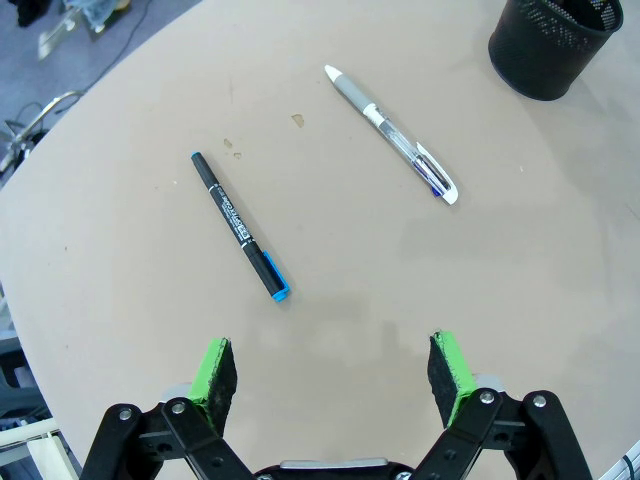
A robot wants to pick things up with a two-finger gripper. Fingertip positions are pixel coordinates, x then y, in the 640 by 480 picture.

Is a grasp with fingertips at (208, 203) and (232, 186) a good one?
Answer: Yes

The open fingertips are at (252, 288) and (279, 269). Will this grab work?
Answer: No

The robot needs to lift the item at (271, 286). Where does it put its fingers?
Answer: [[219, 235], [253, 209]]

